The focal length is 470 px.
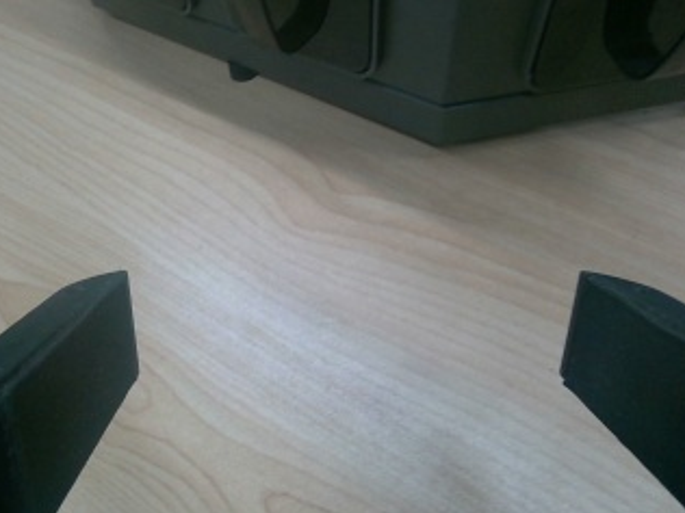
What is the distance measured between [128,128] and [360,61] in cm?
12.7

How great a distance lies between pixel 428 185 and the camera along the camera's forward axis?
207 mm

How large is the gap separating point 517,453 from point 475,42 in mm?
136

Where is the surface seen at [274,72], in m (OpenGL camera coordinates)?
(-0.035, 0.093, -0.236)

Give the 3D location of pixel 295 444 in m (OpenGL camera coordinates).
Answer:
(-0.015, -0.060, -0.148)

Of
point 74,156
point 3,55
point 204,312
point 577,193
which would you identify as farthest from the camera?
point 3,55

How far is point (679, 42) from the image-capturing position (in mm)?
151

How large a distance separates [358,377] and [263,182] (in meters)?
0.100

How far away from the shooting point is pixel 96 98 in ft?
0.831

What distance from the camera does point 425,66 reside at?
180 mm

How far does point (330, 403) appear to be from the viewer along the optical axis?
0.155 metres

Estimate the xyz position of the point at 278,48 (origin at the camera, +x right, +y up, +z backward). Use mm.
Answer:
(-26, 84, -189)

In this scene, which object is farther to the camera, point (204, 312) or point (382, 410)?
point (204, 312)

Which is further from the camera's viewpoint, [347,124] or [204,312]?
[347,124]

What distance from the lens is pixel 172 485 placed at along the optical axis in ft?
0.464

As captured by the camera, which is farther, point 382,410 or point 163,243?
point 163,243

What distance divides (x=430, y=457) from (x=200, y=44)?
23.5 centimetres

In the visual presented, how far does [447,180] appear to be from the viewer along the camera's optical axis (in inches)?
8.19

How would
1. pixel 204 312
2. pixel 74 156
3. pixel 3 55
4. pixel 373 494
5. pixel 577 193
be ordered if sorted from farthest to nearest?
pixel 3 55 > pixel 74 156 > pixel 577 193 > pixel 204 312 > pixel 373 494

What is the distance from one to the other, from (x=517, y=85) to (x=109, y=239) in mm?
178

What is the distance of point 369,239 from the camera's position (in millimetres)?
193

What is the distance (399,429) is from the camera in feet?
0.493

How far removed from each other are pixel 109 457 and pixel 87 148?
157 millimetres
